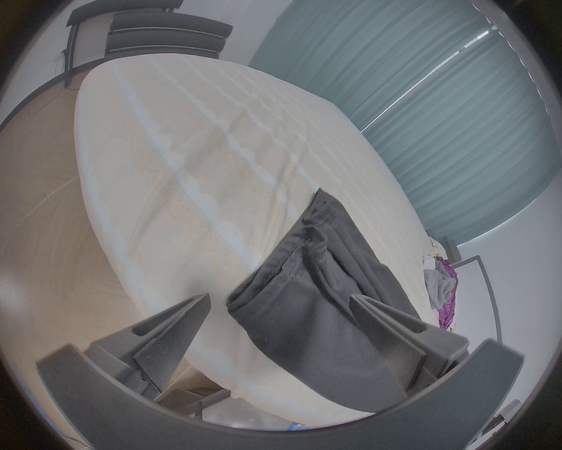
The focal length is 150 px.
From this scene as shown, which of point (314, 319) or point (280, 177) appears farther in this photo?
point (280, 177)

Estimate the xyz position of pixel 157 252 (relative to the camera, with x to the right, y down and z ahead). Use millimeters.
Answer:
(-85, 19, 87)

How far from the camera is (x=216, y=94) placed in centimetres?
19.4

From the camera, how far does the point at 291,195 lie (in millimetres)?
182

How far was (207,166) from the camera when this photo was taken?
0.437 feet

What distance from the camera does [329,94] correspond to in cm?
121.6

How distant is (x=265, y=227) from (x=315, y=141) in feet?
0.884

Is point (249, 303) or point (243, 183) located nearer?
point (249, 303)

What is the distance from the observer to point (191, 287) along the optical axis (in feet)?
0.299

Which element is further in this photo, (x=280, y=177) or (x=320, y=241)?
(x=280, y=177)

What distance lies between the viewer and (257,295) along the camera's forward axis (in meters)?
0.107

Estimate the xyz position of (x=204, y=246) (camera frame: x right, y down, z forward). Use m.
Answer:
(-0.057, 0.016, 0.106)

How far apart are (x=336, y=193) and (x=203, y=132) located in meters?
0.219

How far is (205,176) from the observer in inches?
5.04

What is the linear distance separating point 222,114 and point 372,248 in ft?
1.065

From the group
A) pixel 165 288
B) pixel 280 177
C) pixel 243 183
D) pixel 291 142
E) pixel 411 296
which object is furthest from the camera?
pixel 411 296

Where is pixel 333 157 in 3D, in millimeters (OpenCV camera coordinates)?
(125, -157, 327)

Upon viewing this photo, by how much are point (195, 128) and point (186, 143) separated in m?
0.031

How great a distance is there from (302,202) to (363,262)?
119 mm

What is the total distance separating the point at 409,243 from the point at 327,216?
19.63 inches

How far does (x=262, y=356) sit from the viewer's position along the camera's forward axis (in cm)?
9.2

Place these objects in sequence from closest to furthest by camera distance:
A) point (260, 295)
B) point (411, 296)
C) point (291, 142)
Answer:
point (260, 295) → point (291, 142) → point (411, 296)

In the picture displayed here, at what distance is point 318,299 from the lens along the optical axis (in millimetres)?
134
